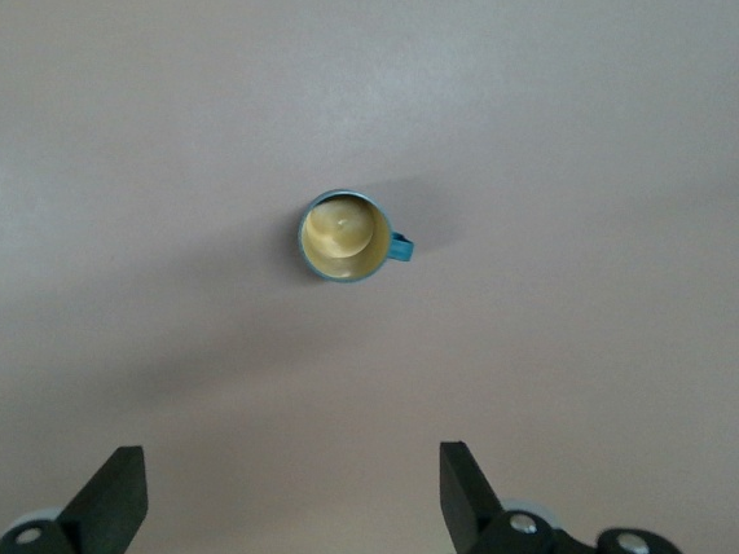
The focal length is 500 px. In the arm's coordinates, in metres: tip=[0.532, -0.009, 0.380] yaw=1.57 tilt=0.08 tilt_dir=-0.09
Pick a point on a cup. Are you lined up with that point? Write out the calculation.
Cup: pixel (348, 240)
Where the gripper would land: (316, 257)
Error right in the picture ~ 0.034 m
Error up in the picture ~ 0.015 m
Picture right, in the arm's axes = (cos(yaw), sin(yaw)) = (cos(1.57), sin(1.57)) = (0.001, 1.000)
Picture up, in the arm's axes = (-sin(yaw), cos(yaw)) = (-1.000, 0.001)
Move = error right * picture right + error up * picture up = 0.034 * (0.001, 1.000) + 0.015 * (-1.000, 0.001) = (-0.015, 0.034) m
Target = tip + move = (0.532, -0.009) + (-0.015, 0.034) = (0.517, 0.025) m
Distance to move = sqrt((-0.015)**2 + 0.034**2) = 0.037 m
Lined up (within 0.02 m)? 0.037 >= 0.02, so no
